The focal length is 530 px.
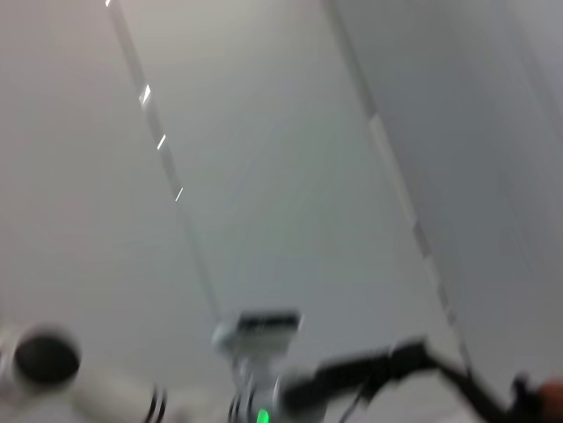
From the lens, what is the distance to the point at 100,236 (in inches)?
36.10

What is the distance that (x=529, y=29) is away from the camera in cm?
63.6

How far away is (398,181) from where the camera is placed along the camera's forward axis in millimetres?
1012

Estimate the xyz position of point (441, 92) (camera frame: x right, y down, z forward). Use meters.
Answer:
(0.234, -0.183, 0.815)

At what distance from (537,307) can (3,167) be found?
87.2 cm

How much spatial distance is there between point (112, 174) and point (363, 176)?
1.516 feet

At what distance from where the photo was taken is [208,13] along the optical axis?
40.99 inches

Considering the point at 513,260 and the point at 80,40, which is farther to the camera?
the point at 80,40

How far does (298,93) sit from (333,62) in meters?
0.098

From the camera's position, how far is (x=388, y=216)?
1017 millimetres

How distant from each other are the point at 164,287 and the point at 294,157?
33.6 centimetres

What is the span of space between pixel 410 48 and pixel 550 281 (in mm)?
408

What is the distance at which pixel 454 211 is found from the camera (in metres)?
0.879

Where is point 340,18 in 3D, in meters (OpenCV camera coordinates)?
(0.103, -0.375, 1.033)

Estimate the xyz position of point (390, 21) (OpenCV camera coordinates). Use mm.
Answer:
(169, -315, 884)

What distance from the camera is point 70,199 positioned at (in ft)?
3.017

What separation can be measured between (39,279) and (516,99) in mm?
770

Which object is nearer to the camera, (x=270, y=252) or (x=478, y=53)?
(x=478, y=53)

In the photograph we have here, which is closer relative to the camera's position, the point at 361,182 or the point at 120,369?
the point at 120,369

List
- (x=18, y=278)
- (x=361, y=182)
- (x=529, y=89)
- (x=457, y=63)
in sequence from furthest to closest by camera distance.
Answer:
1. (x=361, y=182)
2. (x=18, y=278)
3. (x=457, y=63)
4. (x=529, y=89)

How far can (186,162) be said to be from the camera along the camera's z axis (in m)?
0.973

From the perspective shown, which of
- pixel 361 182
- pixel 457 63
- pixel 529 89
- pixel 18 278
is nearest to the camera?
pixel 529 89

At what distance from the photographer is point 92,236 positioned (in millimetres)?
914
